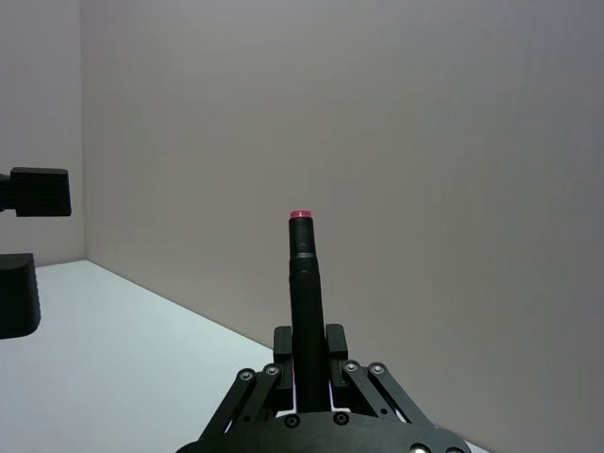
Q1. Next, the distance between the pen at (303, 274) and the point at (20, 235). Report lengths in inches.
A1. 29.9in

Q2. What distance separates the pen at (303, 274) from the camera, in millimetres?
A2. 156mm

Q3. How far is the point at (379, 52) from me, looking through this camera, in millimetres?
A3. 432mm

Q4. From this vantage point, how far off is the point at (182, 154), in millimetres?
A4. 612mm

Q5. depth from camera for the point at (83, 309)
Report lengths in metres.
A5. 0.564m

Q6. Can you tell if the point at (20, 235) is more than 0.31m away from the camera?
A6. yep

